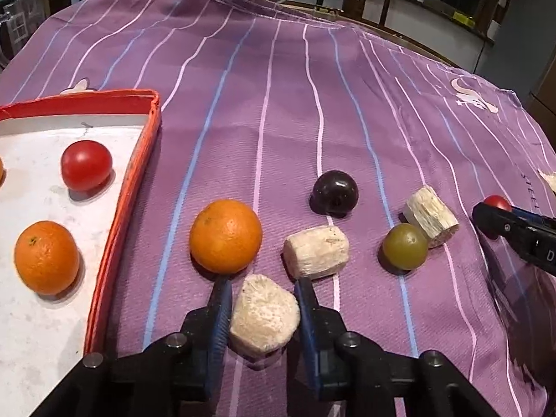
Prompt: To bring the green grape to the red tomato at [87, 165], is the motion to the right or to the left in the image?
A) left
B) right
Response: A)

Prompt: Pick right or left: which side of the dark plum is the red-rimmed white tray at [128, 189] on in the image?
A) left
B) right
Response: A)

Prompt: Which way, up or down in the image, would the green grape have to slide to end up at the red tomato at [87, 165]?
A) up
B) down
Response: A)

